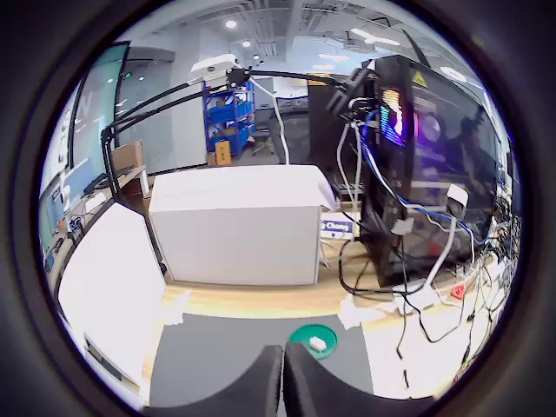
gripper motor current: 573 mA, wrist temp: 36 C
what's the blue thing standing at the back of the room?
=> a storage shelf unit
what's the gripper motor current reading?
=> The gripper motor current is 573 mA.
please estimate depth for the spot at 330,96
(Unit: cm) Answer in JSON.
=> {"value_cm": 56.5}
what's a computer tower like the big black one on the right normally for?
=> It houses a computer's components so it can run programs.
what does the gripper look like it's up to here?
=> It seems to be going for the small white item in the round green dish.
